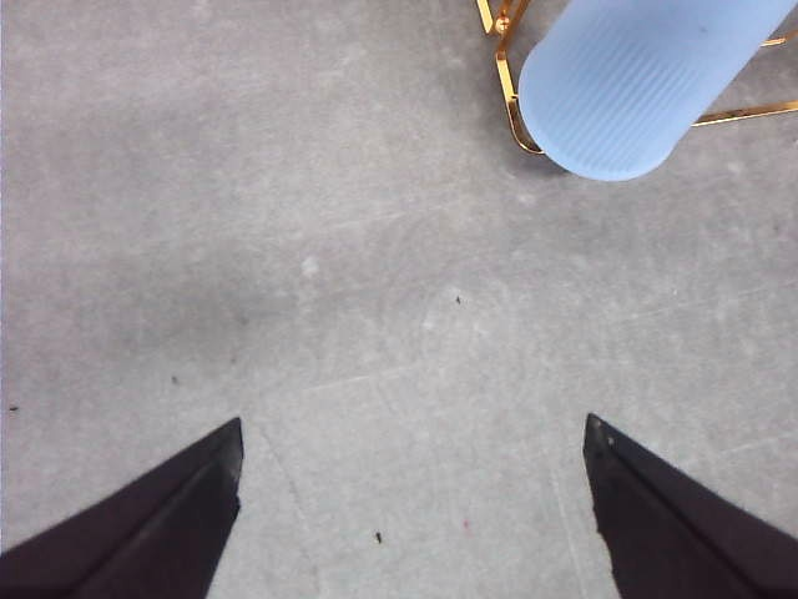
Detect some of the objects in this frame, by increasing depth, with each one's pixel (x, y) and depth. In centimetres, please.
1. light blue cylinder: [612, 86]; 23.2 cm
2. gold wire rack: [501, 23]; 31.2 cm

